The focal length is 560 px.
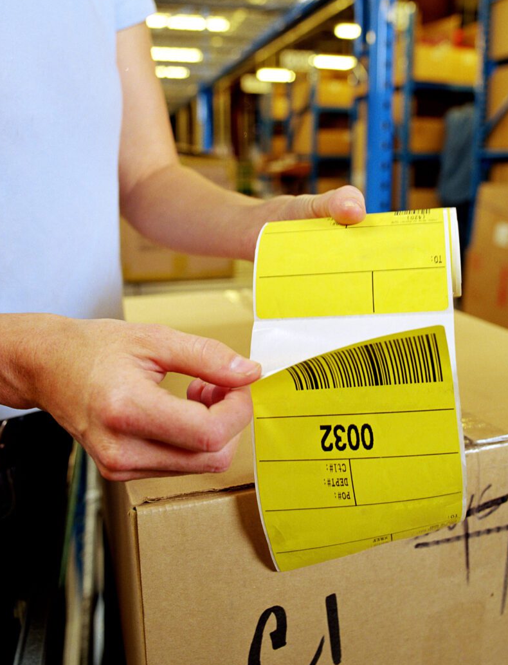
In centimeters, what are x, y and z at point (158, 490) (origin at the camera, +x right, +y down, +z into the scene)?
(-7, 11, 40)

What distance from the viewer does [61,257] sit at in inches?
23.1

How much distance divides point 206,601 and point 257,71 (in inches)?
401

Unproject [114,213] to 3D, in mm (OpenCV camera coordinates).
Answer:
(-170, -144, 680)

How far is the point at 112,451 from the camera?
337mm

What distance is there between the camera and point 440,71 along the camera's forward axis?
397 centimetres

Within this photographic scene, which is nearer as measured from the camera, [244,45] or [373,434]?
[373,434]

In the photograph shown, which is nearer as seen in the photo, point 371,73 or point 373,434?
point 373,434

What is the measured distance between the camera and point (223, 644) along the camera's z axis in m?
0.42

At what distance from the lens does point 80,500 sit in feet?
4.13

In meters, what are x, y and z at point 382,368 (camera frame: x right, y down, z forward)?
(0.08, 0.02, 0.36)

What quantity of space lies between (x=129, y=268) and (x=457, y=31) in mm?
3677

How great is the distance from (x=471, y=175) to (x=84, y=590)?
3.62 m

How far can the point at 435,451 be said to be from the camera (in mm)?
379

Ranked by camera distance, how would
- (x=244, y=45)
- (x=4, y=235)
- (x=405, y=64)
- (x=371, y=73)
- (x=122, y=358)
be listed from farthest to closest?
(x=244, y=45), (x=405, y=64), (x=371, y=73), (x=4, y=235), (x=122, y=358)

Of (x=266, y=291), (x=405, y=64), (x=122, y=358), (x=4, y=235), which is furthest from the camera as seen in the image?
(x=405, y=64)

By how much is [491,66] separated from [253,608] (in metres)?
3.26

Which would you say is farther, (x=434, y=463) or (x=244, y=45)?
(x=244, y=45)

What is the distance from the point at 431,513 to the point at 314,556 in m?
0.09

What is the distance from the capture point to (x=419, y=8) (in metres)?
5.72

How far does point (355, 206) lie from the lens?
0.45m

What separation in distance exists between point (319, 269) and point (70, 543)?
86 centimetres

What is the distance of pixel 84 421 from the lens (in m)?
0.34
